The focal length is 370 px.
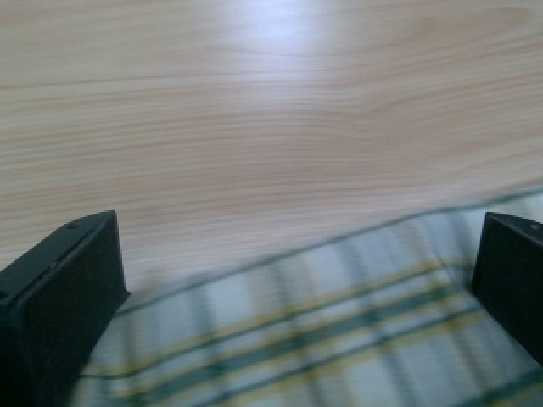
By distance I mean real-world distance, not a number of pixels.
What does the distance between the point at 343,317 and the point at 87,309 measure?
0.208ft

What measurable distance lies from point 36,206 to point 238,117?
73mm

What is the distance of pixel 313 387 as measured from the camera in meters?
0.09

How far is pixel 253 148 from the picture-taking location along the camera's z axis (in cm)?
12.8

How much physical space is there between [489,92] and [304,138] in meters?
0.08

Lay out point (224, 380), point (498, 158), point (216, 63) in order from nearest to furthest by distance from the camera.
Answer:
1. point (224, 380)
2. point (498, 158)
3. point (216, 63)

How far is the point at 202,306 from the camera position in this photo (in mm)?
101

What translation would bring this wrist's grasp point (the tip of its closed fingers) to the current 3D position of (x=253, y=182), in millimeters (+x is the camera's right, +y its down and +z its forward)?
(-13, -14, 7)

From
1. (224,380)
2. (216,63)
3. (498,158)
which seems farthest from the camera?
(216,63)

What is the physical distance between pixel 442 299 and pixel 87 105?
13.7 cm

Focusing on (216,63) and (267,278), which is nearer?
(267,278)

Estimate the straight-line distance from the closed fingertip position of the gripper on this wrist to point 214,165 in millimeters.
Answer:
35

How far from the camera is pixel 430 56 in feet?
0.50

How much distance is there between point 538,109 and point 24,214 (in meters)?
0.18

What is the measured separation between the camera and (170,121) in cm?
13.3

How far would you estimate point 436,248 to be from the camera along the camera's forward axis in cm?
11.0

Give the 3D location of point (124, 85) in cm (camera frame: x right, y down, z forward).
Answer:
(-5.7, -4.6, 14.2)

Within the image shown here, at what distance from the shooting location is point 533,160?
126 millimetres

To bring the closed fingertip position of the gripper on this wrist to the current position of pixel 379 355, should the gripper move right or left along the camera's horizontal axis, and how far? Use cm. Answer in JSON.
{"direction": "right", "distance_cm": 2.1}

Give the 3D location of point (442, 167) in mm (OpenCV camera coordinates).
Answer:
(57, -12, 125)

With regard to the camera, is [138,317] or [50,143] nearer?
[138,317]

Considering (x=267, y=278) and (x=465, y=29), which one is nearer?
(x=267, y=278)

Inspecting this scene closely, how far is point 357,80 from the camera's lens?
0.14 metres

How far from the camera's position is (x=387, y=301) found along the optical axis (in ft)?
0.34

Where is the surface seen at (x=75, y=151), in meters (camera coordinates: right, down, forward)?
(-0.068, -0.018, 0.126)

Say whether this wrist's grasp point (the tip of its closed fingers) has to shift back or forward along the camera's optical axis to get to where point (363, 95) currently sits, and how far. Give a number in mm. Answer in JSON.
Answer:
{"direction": "forward", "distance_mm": 27}

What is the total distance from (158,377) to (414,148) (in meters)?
0.11
